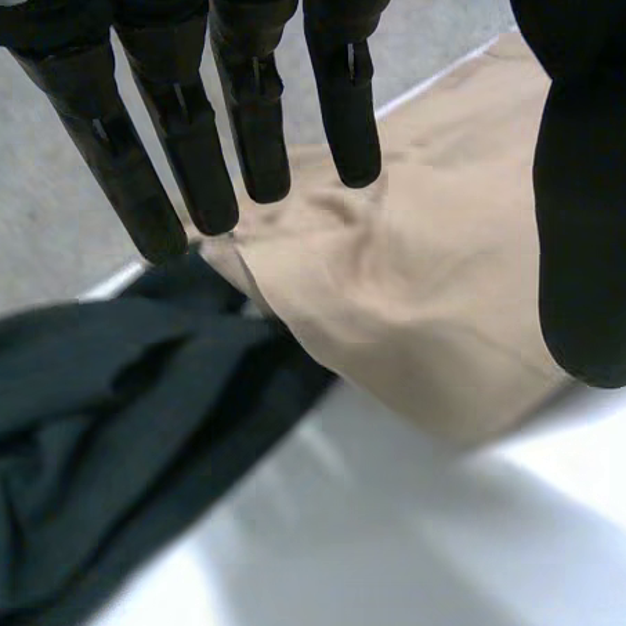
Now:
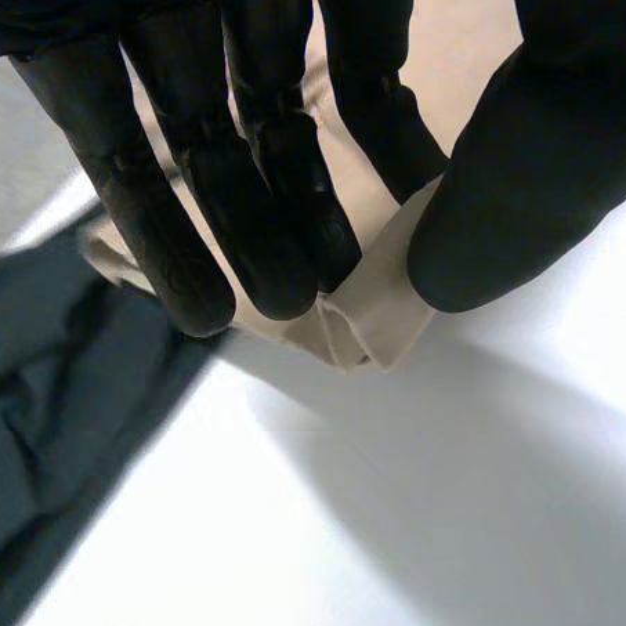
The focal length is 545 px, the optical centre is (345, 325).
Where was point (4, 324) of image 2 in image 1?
[36, 374]
